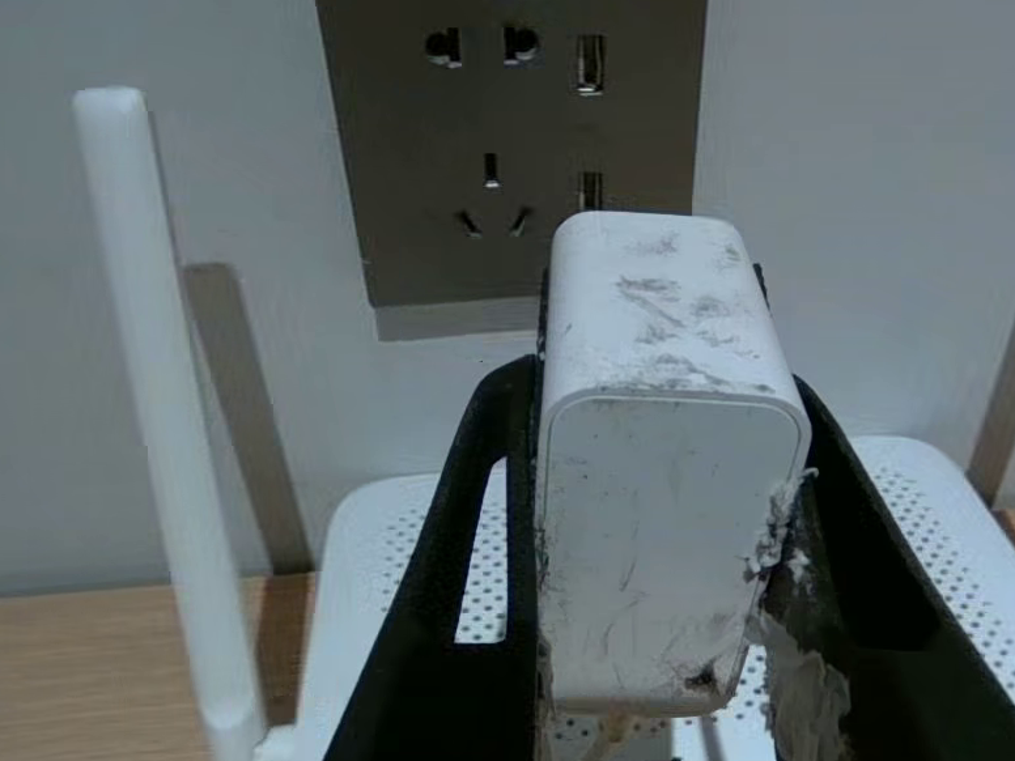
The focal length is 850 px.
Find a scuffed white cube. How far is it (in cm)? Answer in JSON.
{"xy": [665, 467], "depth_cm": 9.2}
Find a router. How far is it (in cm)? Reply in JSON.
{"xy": [985, 558], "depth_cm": 25.1}
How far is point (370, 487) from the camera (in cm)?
28.0
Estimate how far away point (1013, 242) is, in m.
0.254
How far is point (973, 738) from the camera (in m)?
0.070
